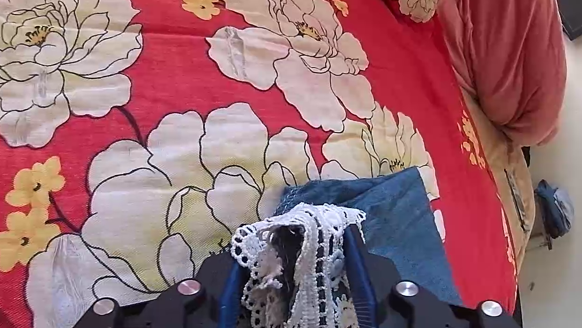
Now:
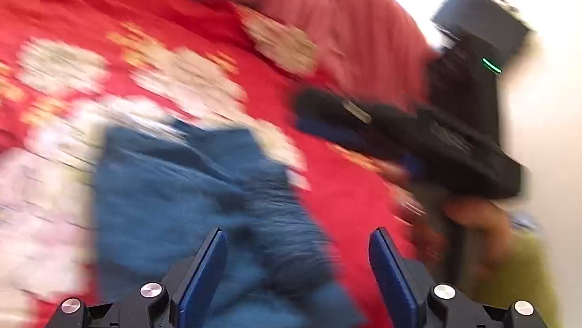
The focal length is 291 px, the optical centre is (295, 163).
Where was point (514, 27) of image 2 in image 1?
out of view
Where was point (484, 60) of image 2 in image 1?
out of view
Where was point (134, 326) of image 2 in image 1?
on the gripper
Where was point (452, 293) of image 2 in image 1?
on the gripper
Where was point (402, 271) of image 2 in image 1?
on the gripper
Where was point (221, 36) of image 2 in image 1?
out of view
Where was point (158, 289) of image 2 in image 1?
on the gripper
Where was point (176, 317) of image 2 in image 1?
on the gripper
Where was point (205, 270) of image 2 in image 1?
on the gripper
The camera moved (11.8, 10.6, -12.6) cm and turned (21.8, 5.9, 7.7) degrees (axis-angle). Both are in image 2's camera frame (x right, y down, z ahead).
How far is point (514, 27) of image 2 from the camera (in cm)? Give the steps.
Match in image 1: out of view, so can't triangulate
Estimated depth ≈ 151.8 cm
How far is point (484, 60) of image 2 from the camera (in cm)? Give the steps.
Match in image 1: out of view, so can't triangulate
Estimated depth ≈ 15.1 cm
